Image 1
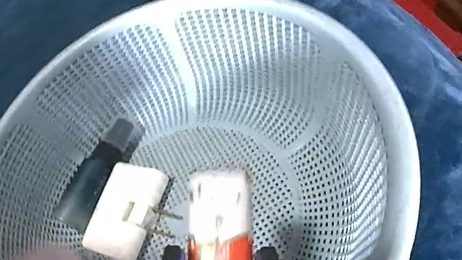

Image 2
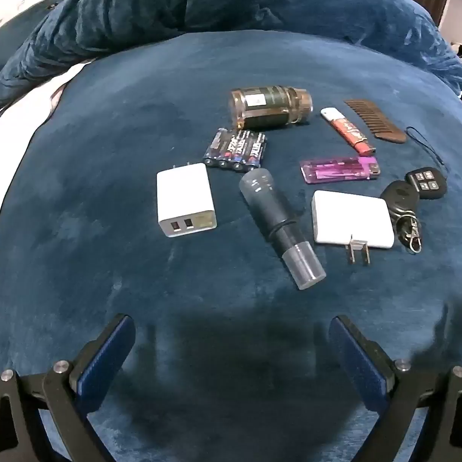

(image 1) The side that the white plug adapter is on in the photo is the left.
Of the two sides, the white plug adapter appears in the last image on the right.
